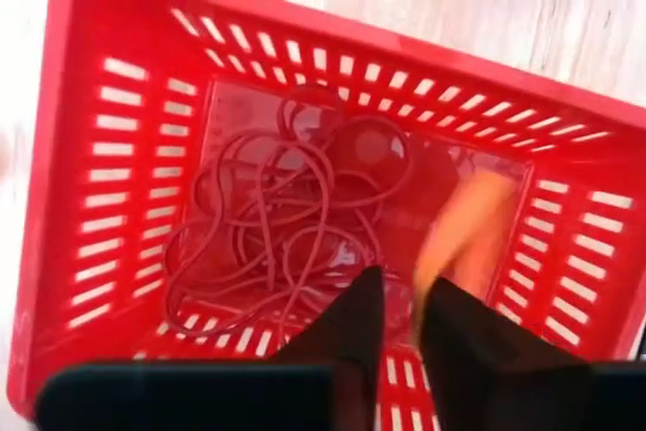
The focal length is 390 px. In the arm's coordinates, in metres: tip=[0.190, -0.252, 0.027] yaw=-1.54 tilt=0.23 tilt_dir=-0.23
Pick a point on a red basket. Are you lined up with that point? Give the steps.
Red basket: pixel (613, 157)
Spot straight below the gripper: (385, 257)
Error right in the picture ≈ 0.060 m
Error up in the picture ≈ 0.035 m
Picture right, in the arm's axes = (cos(yaw), sin(yaw)) = (cos(-1.54), sin(-1.54)) = (0.031, -1.000)
Picture up, in the arm's axes = (-sin(yaw), cos(yaw)) = (1.000, 0.031)
Move = error right * picture right + error up * picture up = 0.060 * (0.031, -1.000) + 0.035 * (1.000, 0.031) = (0.037, -0.059) m
Target = tip + move = (0.190, -0.252) + (0.037, -0.059) = (0.227, -0.311) m
Distance to move = sqrt(0.037^2 + (-0.059)^2) = 0.070 m
Lined up (within 0.02 m)? 0.070 >= 0.02, so no
